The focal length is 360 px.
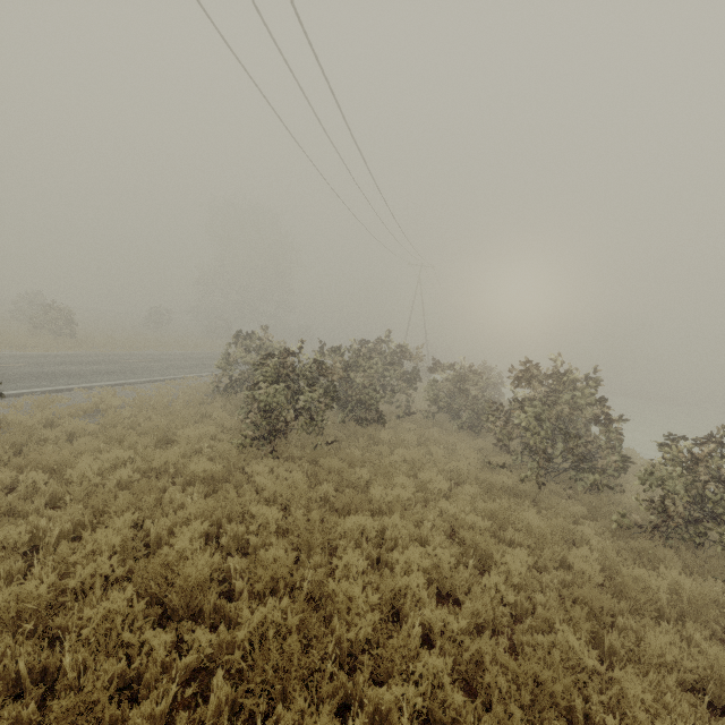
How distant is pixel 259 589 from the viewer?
4.45 metres

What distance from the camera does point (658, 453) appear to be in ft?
62.7

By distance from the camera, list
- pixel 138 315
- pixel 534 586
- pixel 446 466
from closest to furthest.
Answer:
pixel 534 586 < pixel 446 466 < pixel 138 315

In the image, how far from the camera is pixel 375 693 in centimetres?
351

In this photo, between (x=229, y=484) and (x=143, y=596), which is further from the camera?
(x=229, y=484)

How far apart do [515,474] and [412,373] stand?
5922 mm

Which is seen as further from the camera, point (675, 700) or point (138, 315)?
point (138, 315)

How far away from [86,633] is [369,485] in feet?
20.0

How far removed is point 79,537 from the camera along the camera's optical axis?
564 centimetres

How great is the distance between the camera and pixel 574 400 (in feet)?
30.5

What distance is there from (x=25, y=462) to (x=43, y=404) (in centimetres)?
397

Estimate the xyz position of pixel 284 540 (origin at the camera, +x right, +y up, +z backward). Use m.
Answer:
(-1.24, -2.85, -5.78)

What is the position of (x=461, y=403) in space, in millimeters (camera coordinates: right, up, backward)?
(4023, -1678, -14711)

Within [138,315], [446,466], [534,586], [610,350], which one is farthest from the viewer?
[610,350]

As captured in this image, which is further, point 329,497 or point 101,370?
point 101,370

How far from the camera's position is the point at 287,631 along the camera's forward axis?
13.1 feet

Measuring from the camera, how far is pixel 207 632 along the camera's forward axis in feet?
12.8

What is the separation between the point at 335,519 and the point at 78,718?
144 inches

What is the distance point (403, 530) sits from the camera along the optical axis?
6559 millimetres

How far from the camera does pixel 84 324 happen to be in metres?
34.7

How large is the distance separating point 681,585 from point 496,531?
112 inches
